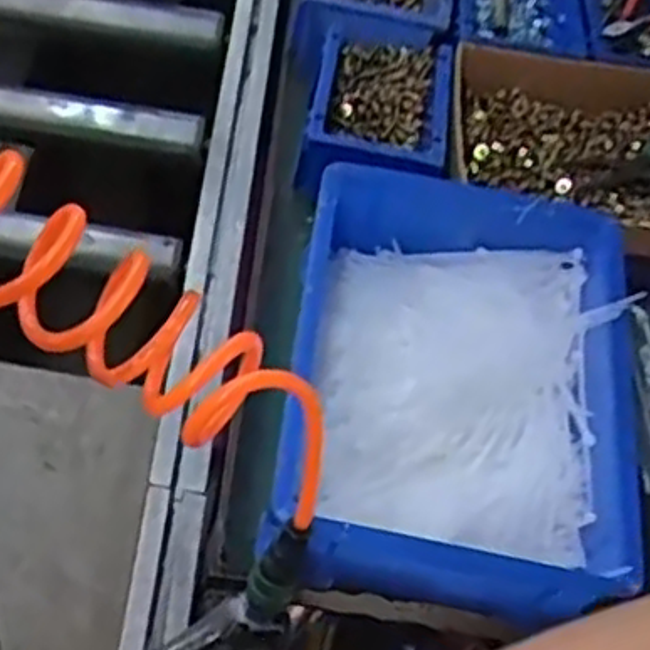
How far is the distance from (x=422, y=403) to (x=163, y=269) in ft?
0.82

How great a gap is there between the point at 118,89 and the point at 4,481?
1.912 ft

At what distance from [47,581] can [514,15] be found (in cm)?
67.0

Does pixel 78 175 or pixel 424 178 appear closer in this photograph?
pixel 424 178

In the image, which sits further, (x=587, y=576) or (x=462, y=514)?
(x=462, y=514)

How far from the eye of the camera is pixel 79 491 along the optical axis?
2.032 ft

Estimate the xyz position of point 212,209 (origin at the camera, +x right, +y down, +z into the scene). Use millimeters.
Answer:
(-93, -92, 810)

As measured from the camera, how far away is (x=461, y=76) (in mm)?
843

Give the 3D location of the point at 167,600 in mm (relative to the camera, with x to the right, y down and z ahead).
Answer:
(-99, 174, 597)

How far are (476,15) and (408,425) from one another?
1.482 ft

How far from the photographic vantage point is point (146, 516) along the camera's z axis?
0.62 metres

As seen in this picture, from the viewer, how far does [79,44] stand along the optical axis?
1032 mm

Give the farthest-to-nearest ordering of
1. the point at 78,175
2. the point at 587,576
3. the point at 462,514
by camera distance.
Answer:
the point at 78,175, the point at 462,514, the point at 587,576

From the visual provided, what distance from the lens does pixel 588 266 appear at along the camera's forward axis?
73.4 centimetres

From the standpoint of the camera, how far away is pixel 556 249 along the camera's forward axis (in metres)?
0.74

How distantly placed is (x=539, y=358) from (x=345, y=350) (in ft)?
0.43

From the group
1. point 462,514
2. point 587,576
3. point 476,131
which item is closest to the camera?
point 587,576

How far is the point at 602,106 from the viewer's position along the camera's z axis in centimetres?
89.9

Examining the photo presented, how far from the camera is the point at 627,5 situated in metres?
0.99

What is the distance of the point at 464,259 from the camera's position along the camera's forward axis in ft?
2.43

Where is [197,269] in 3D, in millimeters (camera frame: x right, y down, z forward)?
(-101, -42, 771)

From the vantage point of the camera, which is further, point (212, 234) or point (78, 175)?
point (78, 175)

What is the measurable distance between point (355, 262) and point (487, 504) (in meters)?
0.21
